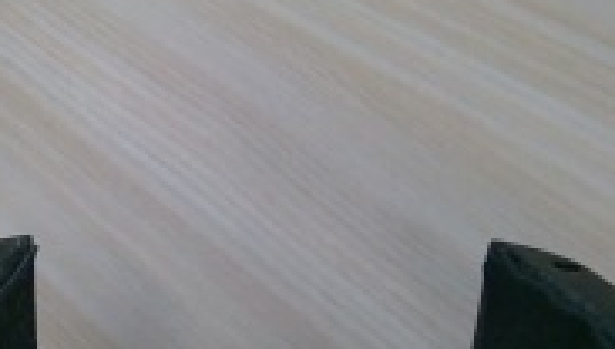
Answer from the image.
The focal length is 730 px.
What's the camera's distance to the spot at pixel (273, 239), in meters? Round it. 0.14 m.
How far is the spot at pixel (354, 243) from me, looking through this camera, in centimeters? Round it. Looks like 15 cm.
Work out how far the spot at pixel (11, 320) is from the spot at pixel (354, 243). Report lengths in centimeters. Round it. ~8 cm
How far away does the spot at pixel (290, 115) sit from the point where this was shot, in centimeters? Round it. Maybe 16 cm.
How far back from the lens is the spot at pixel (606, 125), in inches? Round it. Roughly 6 in.
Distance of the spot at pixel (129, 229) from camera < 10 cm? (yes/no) no
